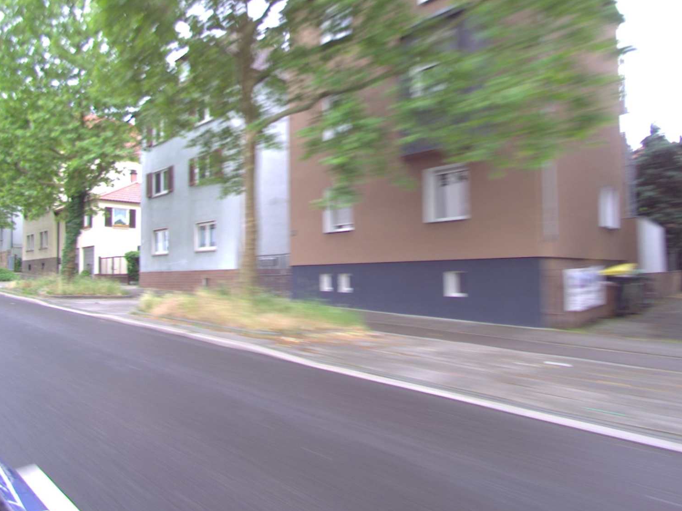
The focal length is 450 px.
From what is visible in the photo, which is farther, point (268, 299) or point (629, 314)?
point (629, 314)

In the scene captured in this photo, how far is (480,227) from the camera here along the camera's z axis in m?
11.7

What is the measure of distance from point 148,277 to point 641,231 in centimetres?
2385

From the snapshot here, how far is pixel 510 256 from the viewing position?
1112 centimetres

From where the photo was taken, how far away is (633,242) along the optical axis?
17.0 metres

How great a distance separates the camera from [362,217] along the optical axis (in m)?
14.6

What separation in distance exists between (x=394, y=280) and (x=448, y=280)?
1835 millimetres

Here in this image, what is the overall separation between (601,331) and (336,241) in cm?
828

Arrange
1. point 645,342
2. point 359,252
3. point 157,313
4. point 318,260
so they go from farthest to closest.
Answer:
1. point 318,260
2. point 359,252
3. point 157,313
4. point 645,342

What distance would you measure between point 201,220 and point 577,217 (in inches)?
637

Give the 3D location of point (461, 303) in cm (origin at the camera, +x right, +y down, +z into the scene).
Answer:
(326, 124, 1214)

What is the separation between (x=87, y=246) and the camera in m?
33.6

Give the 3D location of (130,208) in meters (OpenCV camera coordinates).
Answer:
(-15.26, -3.33, 33.81)

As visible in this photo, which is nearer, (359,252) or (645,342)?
(645,342)

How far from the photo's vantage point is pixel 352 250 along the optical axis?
1485cm

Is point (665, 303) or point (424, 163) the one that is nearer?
point (424, 163)

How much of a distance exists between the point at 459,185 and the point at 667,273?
45.9 ft

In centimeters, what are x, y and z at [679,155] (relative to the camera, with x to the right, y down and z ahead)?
(1545, -446, 2000)

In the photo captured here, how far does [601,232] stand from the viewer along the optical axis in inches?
564

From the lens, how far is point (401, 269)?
1349 cm

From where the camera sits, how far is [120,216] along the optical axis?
33.5m

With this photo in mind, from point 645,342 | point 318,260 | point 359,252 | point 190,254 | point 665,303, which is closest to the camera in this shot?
point 645,342

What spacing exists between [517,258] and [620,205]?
8.38m
